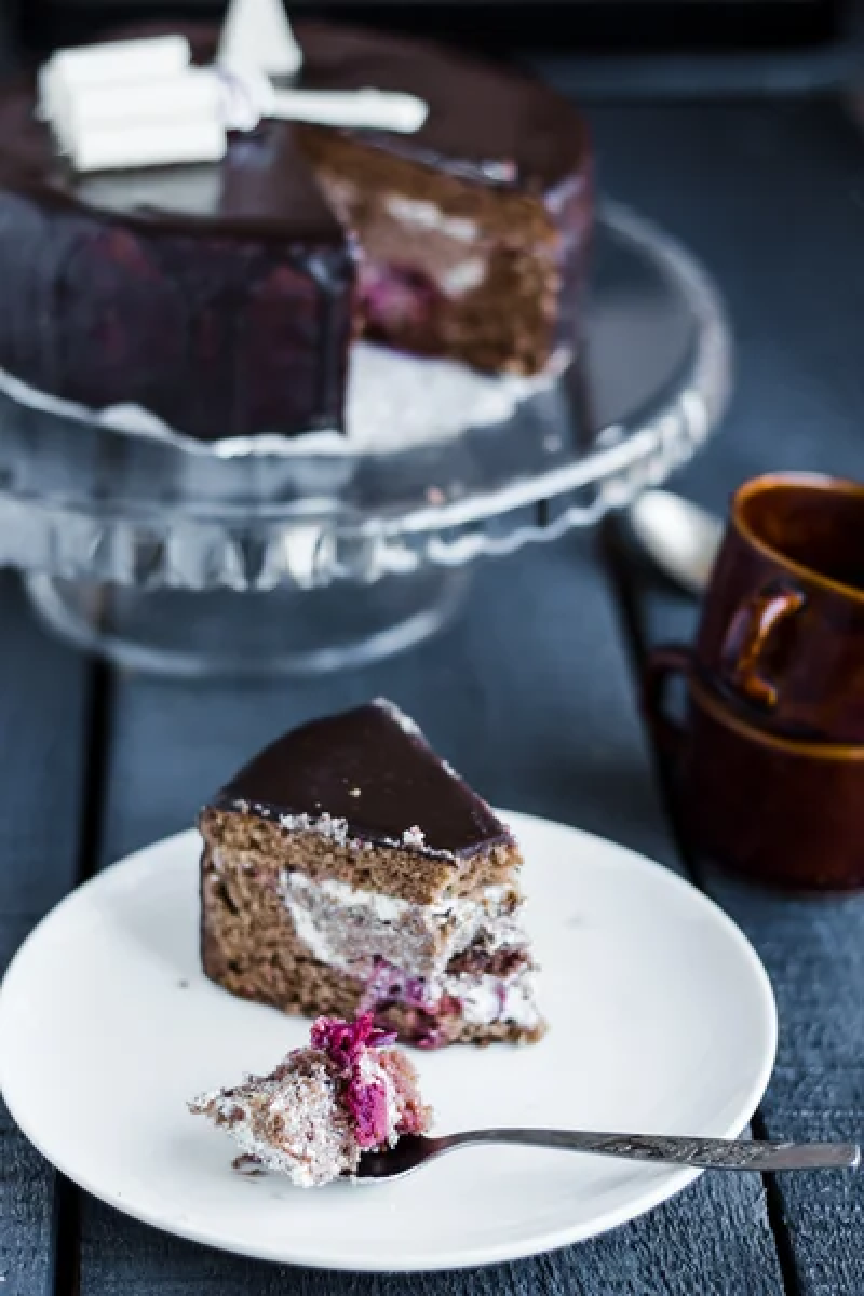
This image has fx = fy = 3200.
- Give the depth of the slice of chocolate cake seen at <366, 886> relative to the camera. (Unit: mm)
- About 797 mm from the camera.
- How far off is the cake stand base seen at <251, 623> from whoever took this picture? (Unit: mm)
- It's 999 mm away.
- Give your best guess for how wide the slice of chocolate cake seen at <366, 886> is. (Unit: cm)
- I'd estimate 7.3 cm.
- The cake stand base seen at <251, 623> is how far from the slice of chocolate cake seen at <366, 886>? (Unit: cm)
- My estimate is 21.7 cm.
